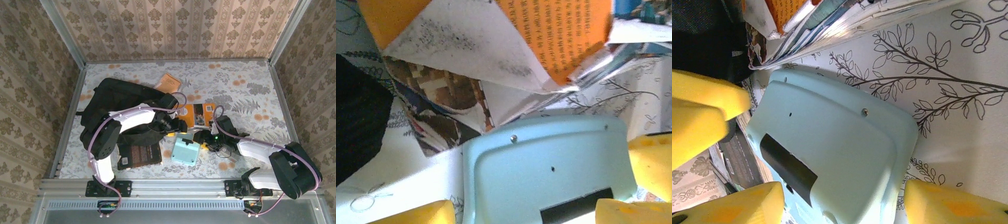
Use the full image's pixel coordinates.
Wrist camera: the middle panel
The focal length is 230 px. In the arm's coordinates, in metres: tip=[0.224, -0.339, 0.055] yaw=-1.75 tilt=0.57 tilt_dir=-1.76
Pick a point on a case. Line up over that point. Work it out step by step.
Case: at (542, 178)
Where the gripper would land: (501, 182)
Offset right in the image ≈ 0.021 m
Offset up in the image ≈ -0.005 m
Image right, in the arm's axes = (cos(yaw), sin(yaw)) = (cos(-1.75), sin(-1.75)) = (-0.178, -0.984)
Image up, in the arm's axes = (-sin(yaw), cos(yaw)) = (0.984, -0.178)
Move = offset right · image right + offset up · image up = 0.021 · (-0.178, -0.984) + (-0.005) · (0.984, -0.178) = (-0.009, -0.020) m
Goal = tip + move = (0.224, -0.339) + (-0.009, -0.020) = (0.215, -0.359) m
Length of the move = √((-0.009)² + (-0.020)²) = 0.022 m
Lined up to begin with (within 0.02 m)? 0.022 ≥ 0.02, so no
